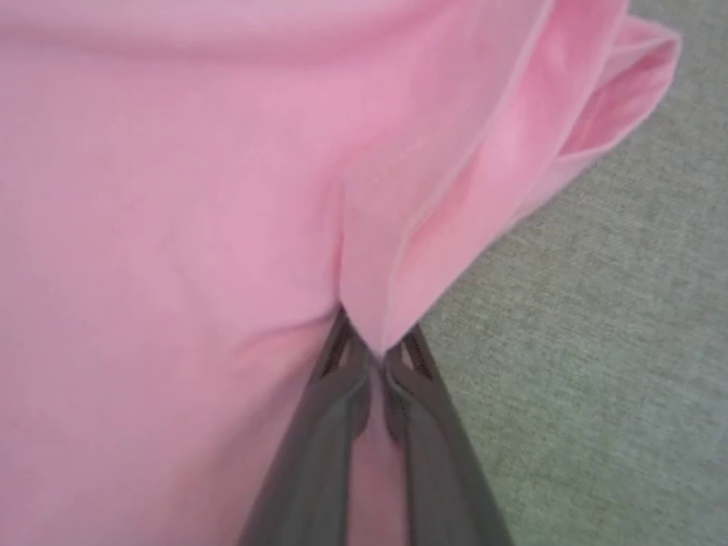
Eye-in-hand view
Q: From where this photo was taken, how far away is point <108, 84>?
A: about 10.9cm
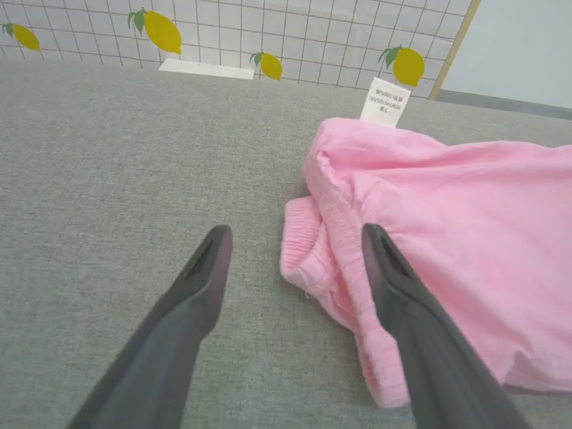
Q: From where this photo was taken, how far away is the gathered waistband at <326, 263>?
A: about 15.5cm
